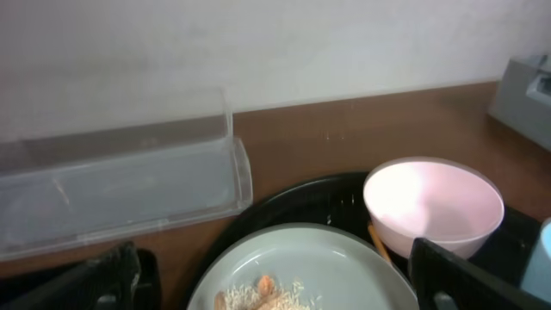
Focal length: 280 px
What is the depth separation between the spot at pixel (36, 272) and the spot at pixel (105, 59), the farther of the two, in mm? 248 mm
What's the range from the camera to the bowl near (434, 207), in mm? 318 mm
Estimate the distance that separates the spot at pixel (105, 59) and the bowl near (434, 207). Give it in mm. 594 mm
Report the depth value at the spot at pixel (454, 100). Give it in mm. 598 mm
